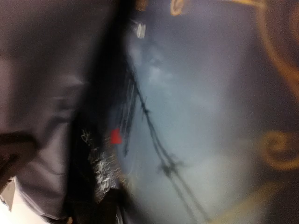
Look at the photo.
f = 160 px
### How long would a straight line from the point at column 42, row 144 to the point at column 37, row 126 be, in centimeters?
1.6 cm

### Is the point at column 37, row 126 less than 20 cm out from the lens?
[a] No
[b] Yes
[b] Yes

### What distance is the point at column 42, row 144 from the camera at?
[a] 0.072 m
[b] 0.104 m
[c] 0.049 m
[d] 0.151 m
[b] 0.104 m

